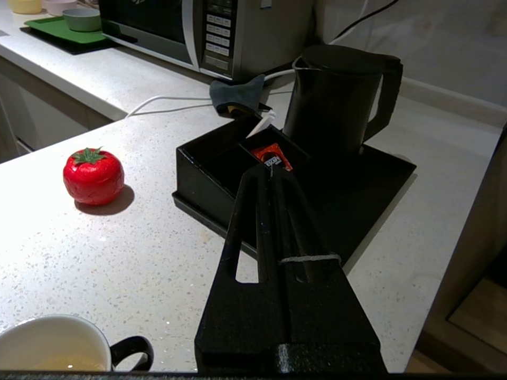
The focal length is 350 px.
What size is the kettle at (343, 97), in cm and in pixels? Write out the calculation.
Real size ~ 15.8 cm
Endpoints: (335, 155), (350, 48)
Apparent size = sqrt((350 - 335)**2 + (155 - 48)**2) = 108 px
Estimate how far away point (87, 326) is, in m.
0.240
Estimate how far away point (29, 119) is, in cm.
110.6
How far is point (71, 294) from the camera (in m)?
0.363
